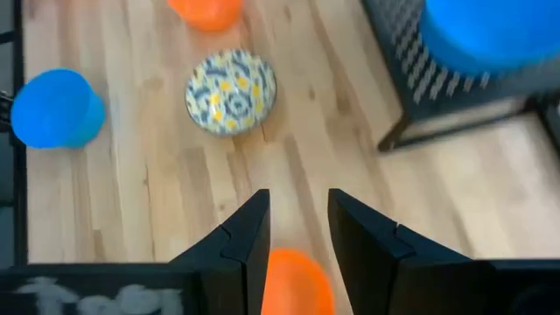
Q: width of the patterned bowl near (230, 95), in inches? A rough figure will do.
A: The patterned bowl near (230, 95) has a width of 4 in.
Q: Given the patterned bowl near (230, 95) and the orange bowl near (298, 293), return the one closer to the camera.
A: For the patterned bowl near (230, 95) versus the orange bowl near (298, 293), closer to the camera is the orange bowl.
